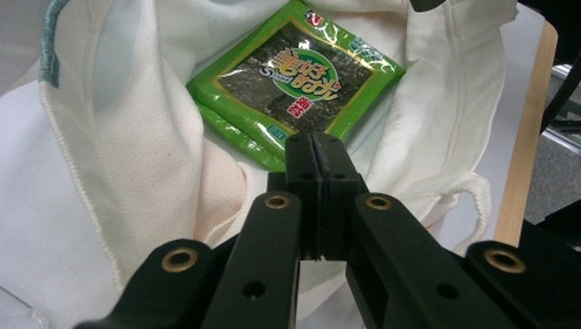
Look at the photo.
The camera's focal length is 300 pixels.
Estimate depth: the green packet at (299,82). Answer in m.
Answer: roughly 0.215 m
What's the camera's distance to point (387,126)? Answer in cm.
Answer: roughly 19.2 cm
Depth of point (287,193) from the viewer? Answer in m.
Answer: roughly 0.078 m
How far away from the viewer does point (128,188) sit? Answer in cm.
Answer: roughly 11.3 cm
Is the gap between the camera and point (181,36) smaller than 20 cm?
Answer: yes
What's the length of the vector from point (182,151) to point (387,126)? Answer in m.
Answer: roughly 0.127 m
